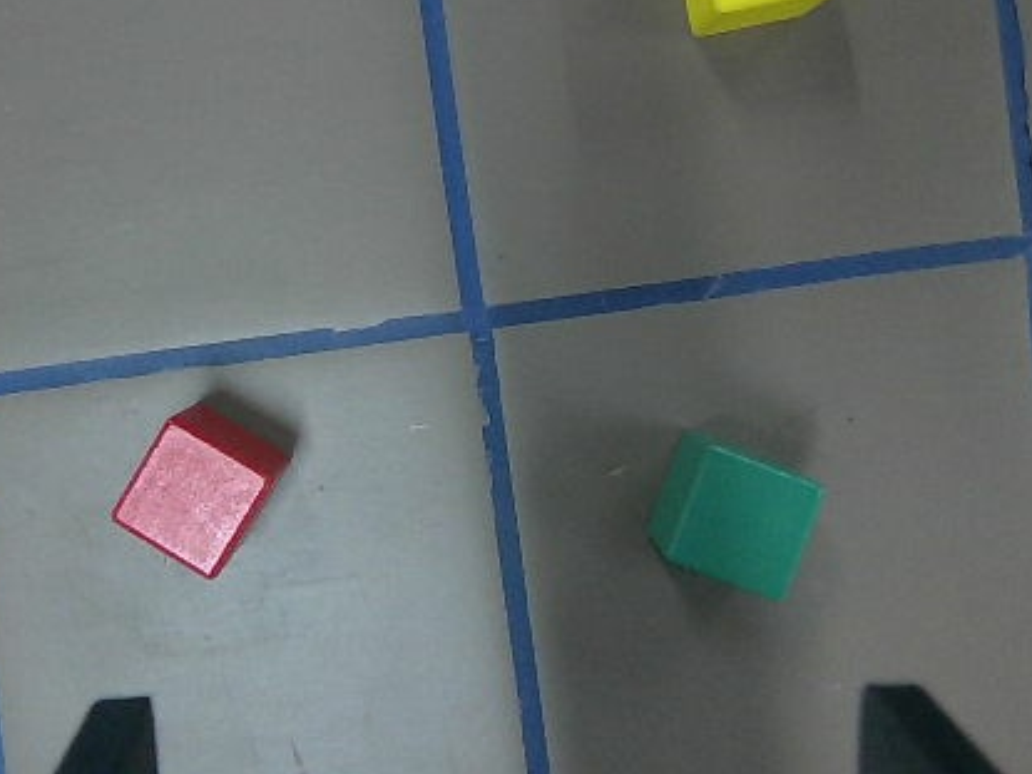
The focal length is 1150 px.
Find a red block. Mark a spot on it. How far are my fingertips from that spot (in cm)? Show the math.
Where the fingertips would meet: at (498, 717), depth ≈ 16.0 cm
Red block: at (195, 496), depth ≈ 46.0 cm
Forward = object depth − fingertip depth = 46.0 − 16.0 = 30.0 cm
Right of the fingertips ≈ -9.8 cm
Down from the fingertips ≈ 2.0 cm
Total distance = √(forward² + right² + down²) = √(30.0² + (-9.8)² + 2.0²) = 31.6 cm
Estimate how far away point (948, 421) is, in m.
0.50
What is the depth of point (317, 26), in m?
0.50
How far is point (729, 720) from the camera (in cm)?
50.4
